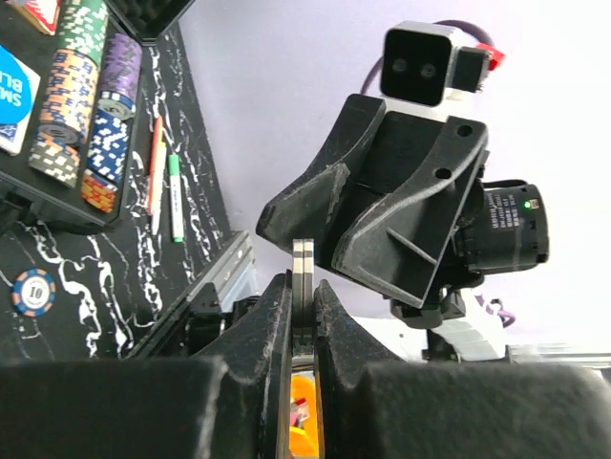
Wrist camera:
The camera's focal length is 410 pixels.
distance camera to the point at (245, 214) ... 31.8 in.
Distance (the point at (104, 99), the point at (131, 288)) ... 8.3 in.
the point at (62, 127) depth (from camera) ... 12.5 in.
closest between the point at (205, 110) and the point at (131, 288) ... The point at (131, 288).
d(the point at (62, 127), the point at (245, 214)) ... 19.5 in.
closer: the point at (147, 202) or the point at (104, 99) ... The point at (104, 99).
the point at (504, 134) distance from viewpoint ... 26.8 in.
